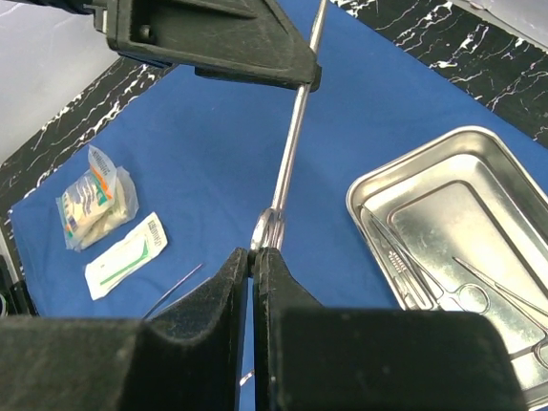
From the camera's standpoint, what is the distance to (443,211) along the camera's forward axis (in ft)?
1.292

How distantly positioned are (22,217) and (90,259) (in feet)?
0.582

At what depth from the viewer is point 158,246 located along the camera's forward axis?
19.01 inches

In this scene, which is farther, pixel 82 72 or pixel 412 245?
pixel 82 72

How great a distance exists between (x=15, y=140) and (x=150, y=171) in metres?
0.339

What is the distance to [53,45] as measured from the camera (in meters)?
0.619

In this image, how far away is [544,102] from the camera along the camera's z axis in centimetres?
40.5

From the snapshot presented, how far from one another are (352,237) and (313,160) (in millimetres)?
110

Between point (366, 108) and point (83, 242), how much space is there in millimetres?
412

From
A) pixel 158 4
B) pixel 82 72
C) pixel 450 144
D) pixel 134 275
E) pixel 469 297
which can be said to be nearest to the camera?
pixel 158 4

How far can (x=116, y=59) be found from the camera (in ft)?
2.197

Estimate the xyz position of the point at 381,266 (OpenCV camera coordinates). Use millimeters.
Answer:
(101, 57, 352)

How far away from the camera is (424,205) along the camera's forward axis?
402 millimetres

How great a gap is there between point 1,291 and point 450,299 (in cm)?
60.2

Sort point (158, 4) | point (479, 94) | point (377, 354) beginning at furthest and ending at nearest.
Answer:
point (479, 94), point (158, 4), point (377, 354)

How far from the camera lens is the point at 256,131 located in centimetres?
50.5

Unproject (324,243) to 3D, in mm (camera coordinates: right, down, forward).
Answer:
(56, 42, 419)

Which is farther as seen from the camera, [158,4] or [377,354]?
[158,4]

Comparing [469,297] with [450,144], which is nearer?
[469,297]

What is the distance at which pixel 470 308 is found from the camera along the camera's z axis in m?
0.352

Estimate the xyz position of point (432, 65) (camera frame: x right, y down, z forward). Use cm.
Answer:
(19.6, -17.3, 46.4)

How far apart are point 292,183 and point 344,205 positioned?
70mm

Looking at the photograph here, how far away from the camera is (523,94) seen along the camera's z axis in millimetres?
416
